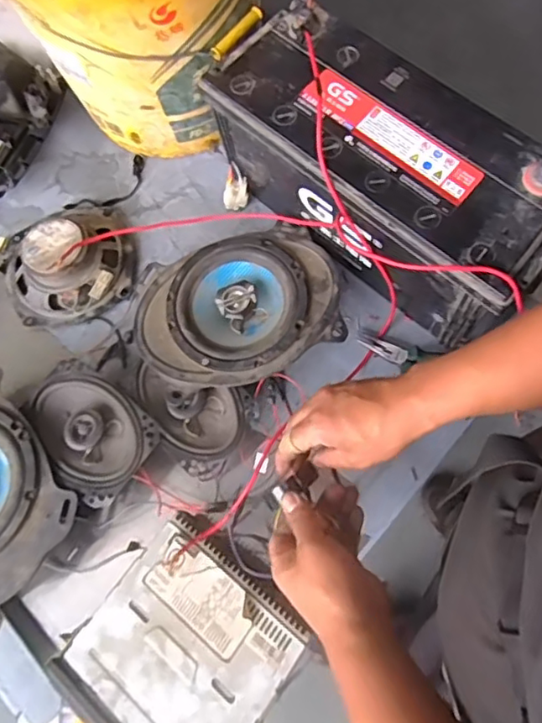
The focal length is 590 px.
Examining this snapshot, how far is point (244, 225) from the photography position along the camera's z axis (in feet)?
2.505

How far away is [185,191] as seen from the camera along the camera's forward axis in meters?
0.785

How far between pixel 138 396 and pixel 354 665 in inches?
13.78

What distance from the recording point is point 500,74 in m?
1.351

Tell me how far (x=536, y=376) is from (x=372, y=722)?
265 mm

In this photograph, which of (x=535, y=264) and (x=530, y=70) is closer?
(x=535, y=264)

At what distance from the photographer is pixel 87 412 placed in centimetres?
69.1

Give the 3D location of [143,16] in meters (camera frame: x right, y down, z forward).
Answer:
(-0.122, -0.341, 0.544)

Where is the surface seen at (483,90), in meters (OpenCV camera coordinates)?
(0.556, -0.713, 1.385)

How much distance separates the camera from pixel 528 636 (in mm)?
331

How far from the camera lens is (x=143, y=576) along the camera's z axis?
0.649 m

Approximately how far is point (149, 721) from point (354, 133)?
0.567 m

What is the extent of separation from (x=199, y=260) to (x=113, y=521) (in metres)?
0.302

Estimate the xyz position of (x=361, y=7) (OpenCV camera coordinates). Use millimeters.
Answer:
(234, -920, 1371)

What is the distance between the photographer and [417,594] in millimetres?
1251

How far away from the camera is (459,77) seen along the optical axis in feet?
4.583

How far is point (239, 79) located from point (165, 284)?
0.814 ft

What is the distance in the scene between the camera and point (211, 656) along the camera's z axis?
0.615 m

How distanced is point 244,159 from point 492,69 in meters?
1.025
